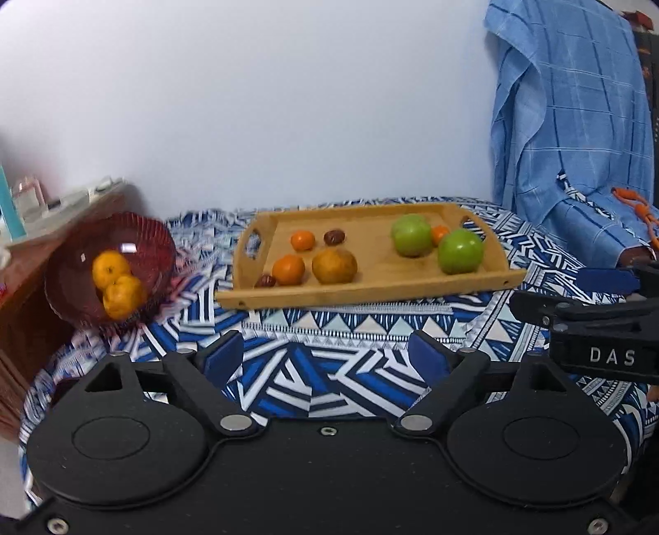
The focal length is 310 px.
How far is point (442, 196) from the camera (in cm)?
75.5
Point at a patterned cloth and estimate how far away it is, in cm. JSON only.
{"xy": [328, 361], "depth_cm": 28.0}
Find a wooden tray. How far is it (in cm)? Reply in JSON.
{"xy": [365, 223], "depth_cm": 51.6}
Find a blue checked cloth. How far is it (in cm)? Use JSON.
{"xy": [547, 54], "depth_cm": 47.2}
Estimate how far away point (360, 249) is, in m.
0.443
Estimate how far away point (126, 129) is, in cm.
57.1
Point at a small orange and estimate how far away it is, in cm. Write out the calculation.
Position in the image: (289, 268)
Edge pixels: (271, 269), (304, 269)
Size in the image = 304 - 271 = 33 px
Physical size ≈ 3.9 cm
Distance = focal length * physical size / size in the image = 310 * 3.9 / 33 = 36.6 cm
